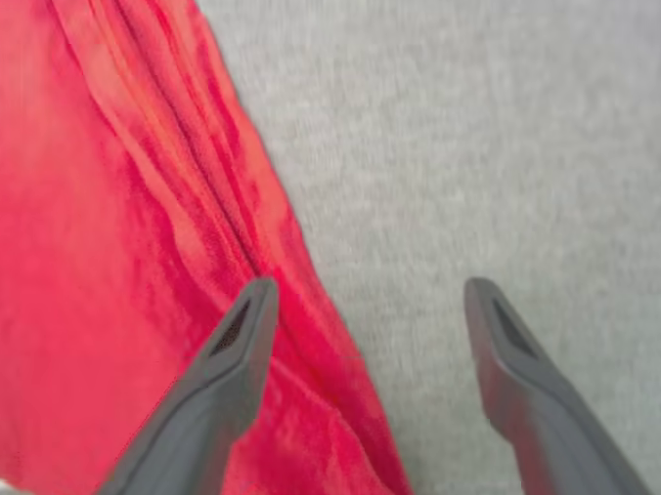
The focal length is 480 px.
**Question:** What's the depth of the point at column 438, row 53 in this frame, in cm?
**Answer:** around 16.0 cm

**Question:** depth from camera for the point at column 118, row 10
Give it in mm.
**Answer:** around 177 mm

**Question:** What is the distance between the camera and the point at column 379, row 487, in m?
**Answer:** around 0.139 m

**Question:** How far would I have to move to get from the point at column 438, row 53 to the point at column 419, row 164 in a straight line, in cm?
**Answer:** around 3.9 cm

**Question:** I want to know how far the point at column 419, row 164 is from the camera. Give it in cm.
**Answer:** around 15.4 cm

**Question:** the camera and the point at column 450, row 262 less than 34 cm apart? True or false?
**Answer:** true

